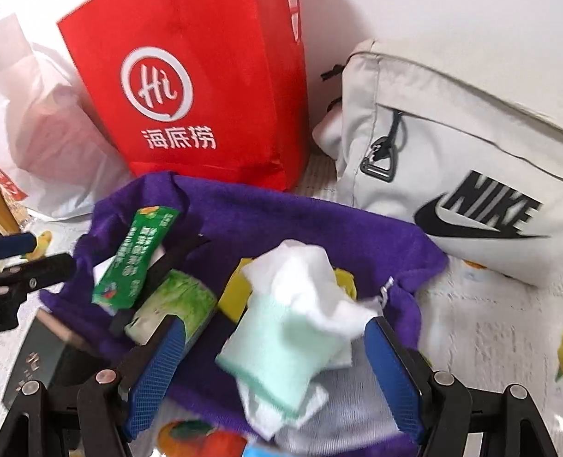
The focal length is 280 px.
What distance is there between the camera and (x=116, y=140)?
0.31 meters

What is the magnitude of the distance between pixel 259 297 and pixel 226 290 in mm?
55

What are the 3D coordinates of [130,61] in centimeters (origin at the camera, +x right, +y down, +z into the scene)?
(-14.0, -16.1, 20.7)

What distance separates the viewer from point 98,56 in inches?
8.07

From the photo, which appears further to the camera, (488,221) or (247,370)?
(488,221)

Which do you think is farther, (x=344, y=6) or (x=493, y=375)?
(x=344, y=6)

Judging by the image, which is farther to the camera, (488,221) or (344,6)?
(344,6)

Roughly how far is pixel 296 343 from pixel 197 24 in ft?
0.80

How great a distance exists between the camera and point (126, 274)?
0.24m

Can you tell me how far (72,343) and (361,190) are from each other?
0.29 m

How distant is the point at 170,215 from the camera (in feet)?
0.94

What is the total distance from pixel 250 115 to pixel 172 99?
3.14 inches

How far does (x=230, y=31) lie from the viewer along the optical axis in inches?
6.97

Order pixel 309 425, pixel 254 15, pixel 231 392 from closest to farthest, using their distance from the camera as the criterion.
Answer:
pixel 309 425 → pixel 254 15 → pixel 231 392

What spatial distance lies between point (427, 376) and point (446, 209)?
18.7 cm

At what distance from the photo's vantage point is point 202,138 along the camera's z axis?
0.27 metres

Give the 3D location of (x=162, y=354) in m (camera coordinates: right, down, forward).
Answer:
(-0.040, 0.042, 0.083)

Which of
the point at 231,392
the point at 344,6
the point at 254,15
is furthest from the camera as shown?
the point at 344,6

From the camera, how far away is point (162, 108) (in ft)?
0.81

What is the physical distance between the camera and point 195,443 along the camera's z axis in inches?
6.82

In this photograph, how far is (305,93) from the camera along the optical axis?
0.30 meters

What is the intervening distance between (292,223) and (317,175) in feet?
0.32

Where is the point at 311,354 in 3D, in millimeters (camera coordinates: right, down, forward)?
(18, 75, 157)
